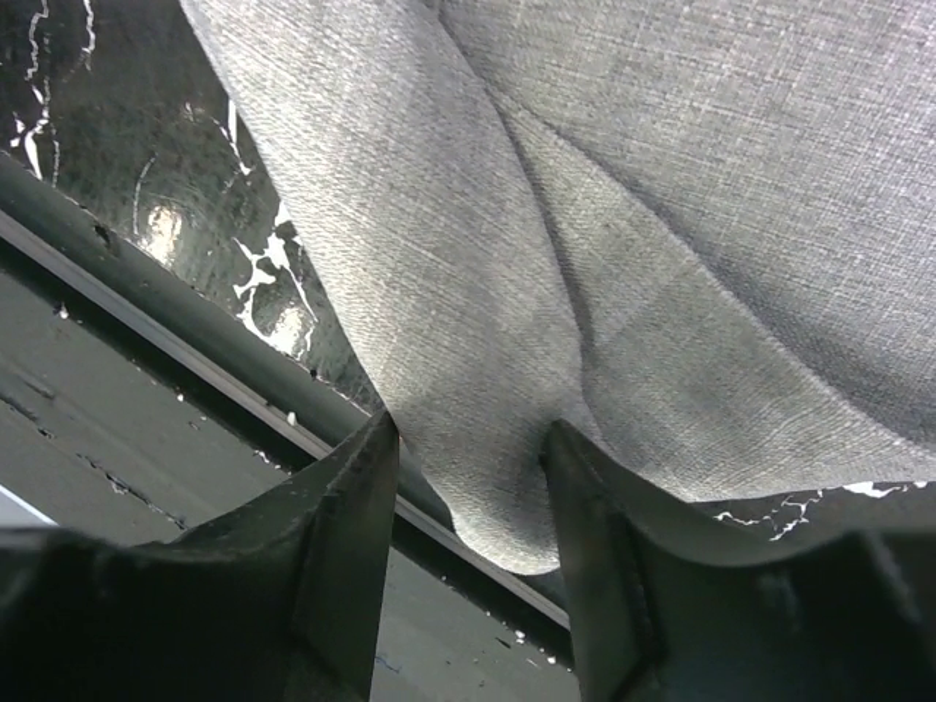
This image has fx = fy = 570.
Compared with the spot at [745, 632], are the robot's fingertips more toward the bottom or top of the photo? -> top
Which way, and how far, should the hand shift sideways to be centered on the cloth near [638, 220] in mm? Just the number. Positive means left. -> -38
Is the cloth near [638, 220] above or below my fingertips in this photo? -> above
